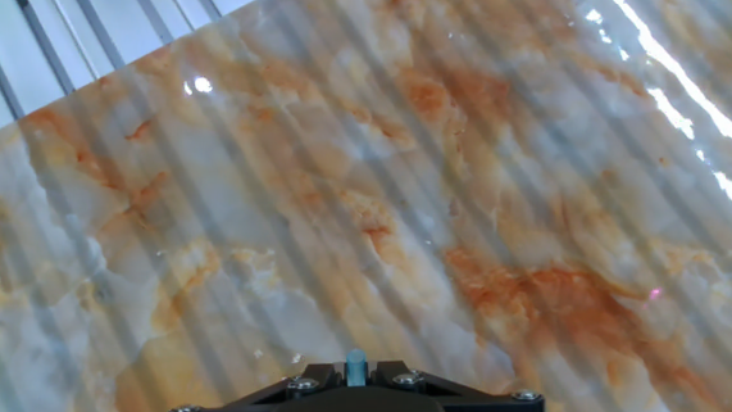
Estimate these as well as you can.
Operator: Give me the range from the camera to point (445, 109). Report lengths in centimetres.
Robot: 41.9 cm
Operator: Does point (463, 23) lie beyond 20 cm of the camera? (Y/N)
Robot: Y
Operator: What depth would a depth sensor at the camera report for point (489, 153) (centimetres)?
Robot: 40.9 cm
